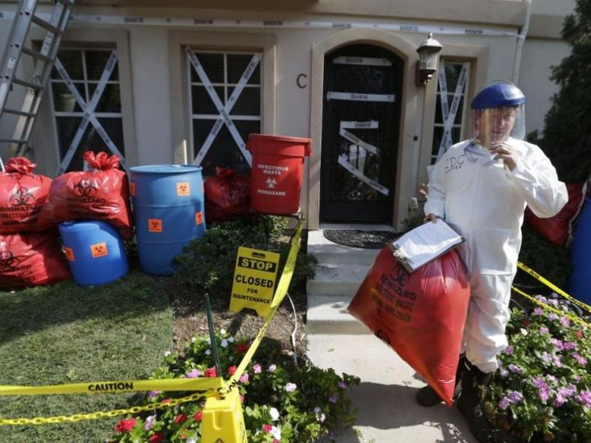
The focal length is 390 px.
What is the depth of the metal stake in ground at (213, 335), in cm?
145.5
